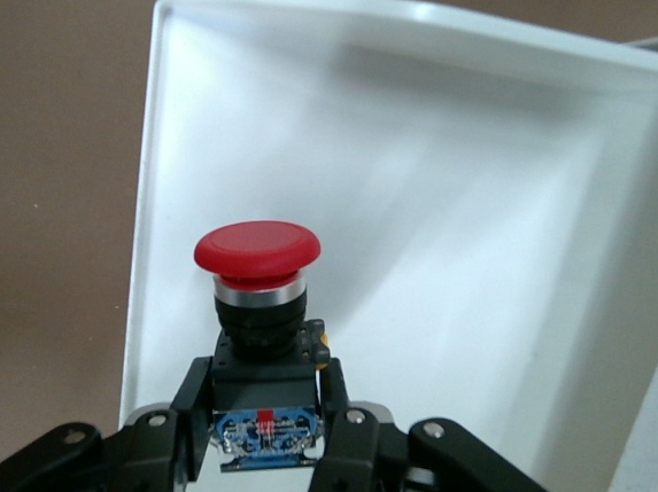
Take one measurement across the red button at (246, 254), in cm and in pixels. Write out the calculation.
Real size ≈ 3.8 cm
Edge pixels: (195, 258), (319, 249)
Apparent size = √((319 − 195)² + (258 − 249)²) = 124 px
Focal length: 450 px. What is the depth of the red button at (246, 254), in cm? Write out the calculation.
Distance from the camera = focal length × real size / apparent size = 450 × 3.8 / 124 = 13.8 cm
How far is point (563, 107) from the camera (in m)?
0.17
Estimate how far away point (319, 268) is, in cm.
20.4
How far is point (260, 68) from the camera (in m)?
0.16
